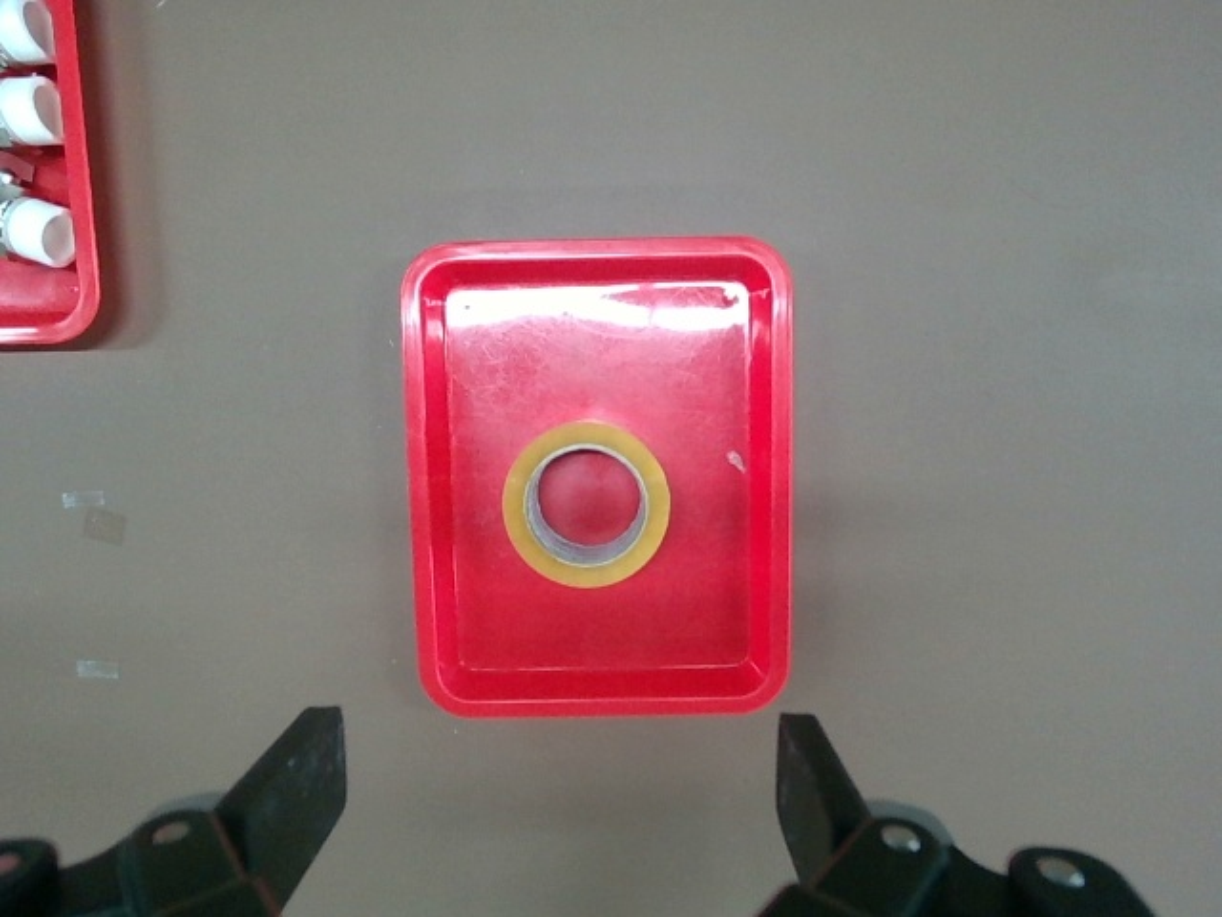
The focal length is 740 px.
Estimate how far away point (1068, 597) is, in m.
0.545
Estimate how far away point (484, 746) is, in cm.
56.4
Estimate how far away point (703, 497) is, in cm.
54.0
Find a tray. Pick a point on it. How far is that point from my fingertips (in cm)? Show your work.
Where the fingertips would meet: at (567, 730), depth ≈ 16.4 cm
Tray: at (432, 574), depth ≈ 52.1 cm
Forward = object depth − fingertip depth = 52.1 − 16.4 = 35.7 cm
Right of the fingertips ≈ -11.9 cm
Down from the fingertips ≈ 2.0 cm
Straight-line distance = √(forward² + right² + down²) = √(35.7² + (-11.9)² + 2.0²) = 37.7 cm
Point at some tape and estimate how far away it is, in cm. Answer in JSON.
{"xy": [587, 505], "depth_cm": 54.3}
